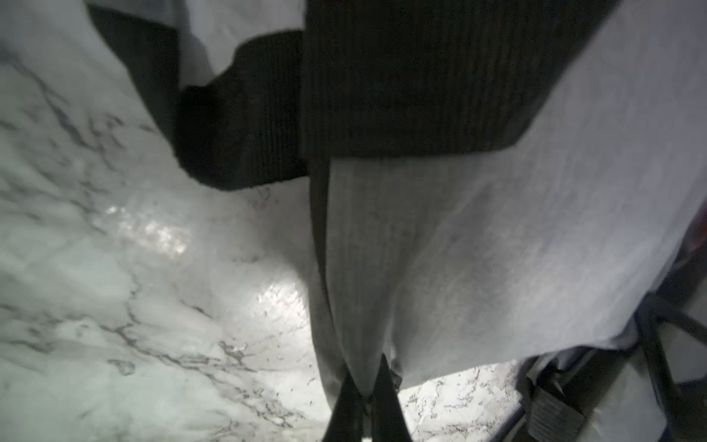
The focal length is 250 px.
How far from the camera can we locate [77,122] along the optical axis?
0.07 metres

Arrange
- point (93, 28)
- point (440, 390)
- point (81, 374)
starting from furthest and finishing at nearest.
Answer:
point (440, 390) → point (81, 374) → point (93, 28)

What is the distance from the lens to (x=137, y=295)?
0.294 feet

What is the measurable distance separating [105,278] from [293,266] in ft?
0.21

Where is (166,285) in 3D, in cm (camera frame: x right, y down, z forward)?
(-7.1, 2.2, 9.2)

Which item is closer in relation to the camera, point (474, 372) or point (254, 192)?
point (254, 192)

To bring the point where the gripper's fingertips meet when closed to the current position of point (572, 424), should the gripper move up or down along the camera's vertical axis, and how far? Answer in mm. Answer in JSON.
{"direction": "down", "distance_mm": 99}

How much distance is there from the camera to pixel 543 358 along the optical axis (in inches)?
7.95

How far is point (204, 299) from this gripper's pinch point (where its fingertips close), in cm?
6.5

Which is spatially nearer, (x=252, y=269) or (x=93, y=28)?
(x=93, y=28)

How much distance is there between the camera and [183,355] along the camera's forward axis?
103mm

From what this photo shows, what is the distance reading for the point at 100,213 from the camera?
0.08 metres

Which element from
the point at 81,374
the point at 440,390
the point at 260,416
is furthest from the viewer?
the point at 440,390

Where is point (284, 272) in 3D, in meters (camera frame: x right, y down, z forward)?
(-0.032, 0.021, 0.109)

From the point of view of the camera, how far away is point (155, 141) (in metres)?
0.08

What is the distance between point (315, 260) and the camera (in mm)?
113

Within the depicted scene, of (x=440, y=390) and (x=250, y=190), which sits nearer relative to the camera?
(x=250, y=190)

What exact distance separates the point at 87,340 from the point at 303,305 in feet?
0.25

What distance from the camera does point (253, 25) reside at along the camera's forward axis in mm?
76

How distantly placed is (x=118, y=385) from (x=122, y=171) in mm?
81

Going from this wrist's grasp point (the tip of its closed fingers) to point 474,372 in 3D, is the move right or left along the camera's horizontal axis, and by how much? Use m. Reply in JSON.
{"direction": "right", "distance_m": 0.089}

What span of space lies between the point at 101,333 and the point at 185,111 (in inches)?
3.20

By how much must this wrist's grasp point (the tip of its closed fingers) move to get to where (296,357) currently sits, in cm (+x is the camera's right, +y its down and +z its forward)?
(-3.1, 1.4, 3.0)

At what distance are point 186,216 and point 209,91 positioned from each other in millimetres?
40

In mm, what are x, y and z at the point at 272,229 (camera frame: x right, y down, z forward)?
(-35, 3, 101)

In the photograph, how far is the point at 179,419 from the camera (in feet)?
0.37

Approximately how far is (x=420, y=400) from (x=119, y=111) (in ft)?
0.71
